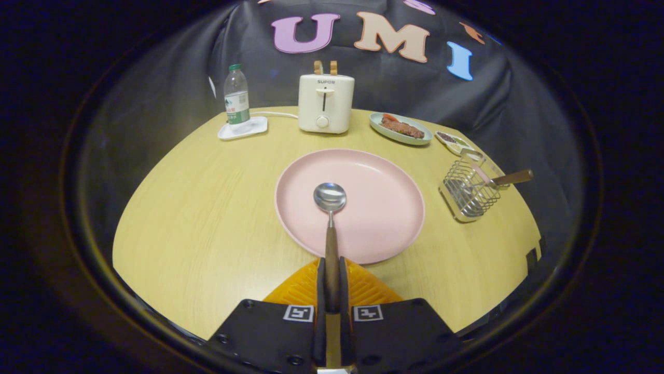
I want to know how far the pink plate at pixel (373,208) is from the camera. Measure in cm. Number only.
23.2
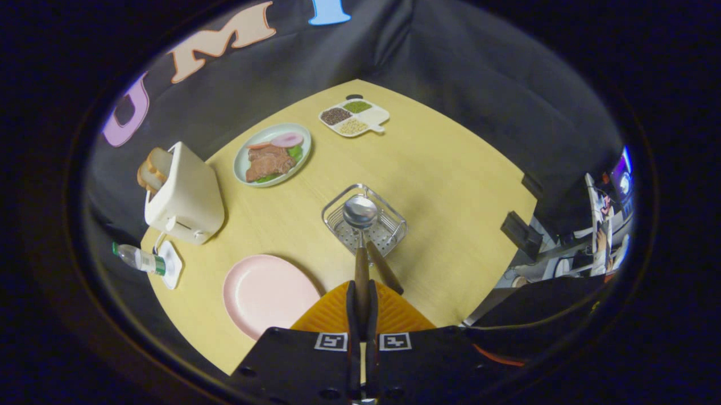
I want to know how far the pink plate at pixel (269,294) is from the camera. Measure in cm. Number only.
25.8
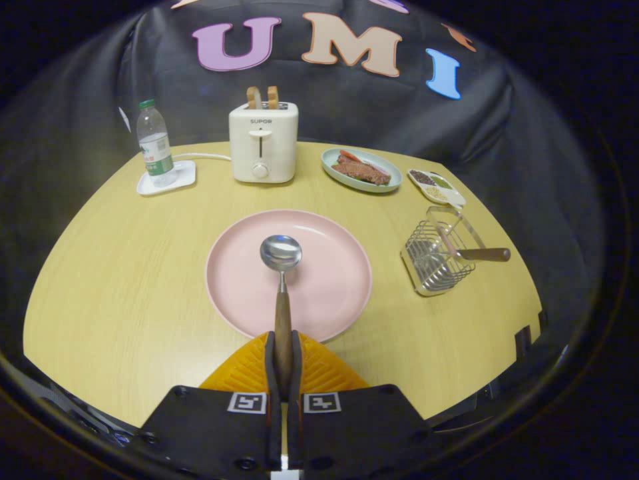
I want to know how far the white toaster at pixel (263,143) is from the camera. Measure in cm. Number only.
33.6
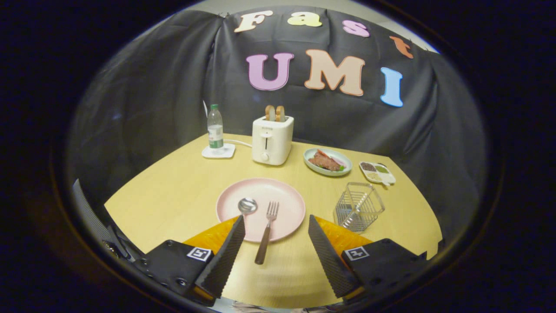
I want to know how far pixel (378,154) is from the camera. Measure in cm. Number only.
79.7
